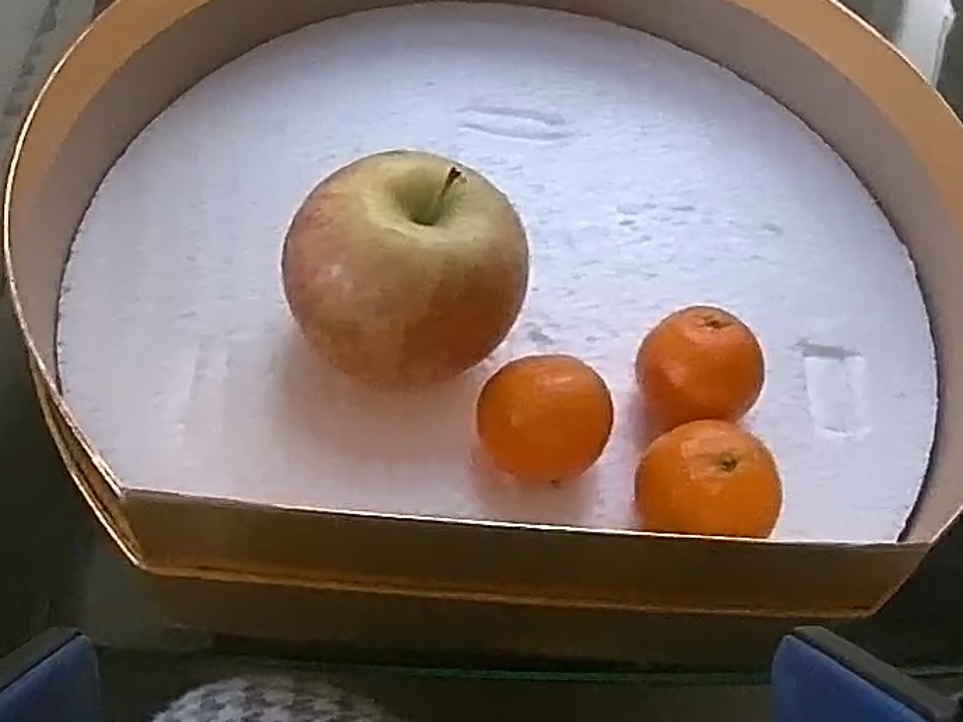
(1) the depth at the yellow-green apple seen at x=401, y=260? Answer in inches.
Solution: 13.5in.
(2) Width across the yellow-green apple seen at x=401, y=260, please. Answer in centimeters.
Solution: 8.6cm.
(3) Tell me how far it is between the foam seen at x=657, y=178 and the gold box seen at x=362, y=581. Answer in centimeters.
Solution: 24.8cm.
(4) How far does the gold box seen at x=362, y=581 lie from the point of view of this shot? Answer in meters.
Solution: 0.304m.
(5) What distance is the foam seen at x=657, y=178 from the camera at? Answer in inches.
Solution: 18.1in.
